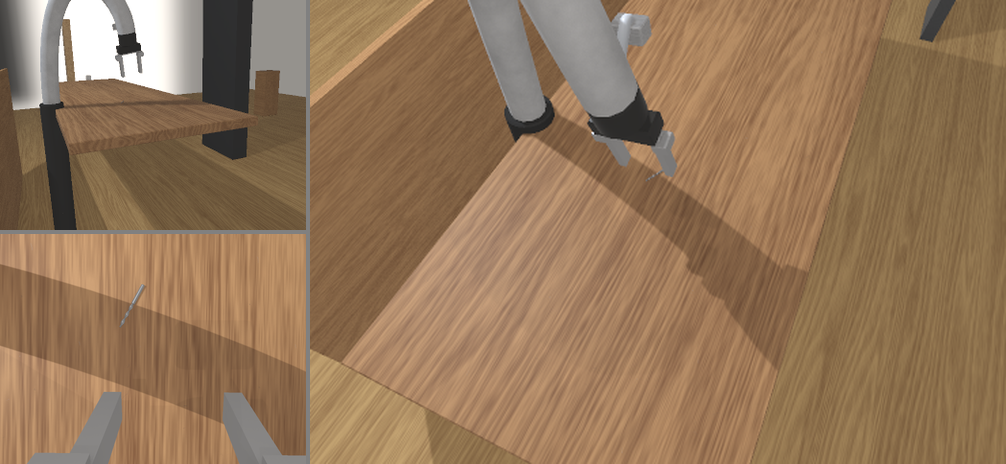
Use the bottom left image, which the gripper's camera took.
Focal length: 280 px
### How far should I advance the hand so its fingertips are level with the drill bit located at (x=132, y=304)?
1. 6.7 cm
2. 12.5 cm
2

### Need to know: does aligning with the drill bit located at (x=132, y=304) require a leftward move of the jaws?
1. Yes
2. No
1

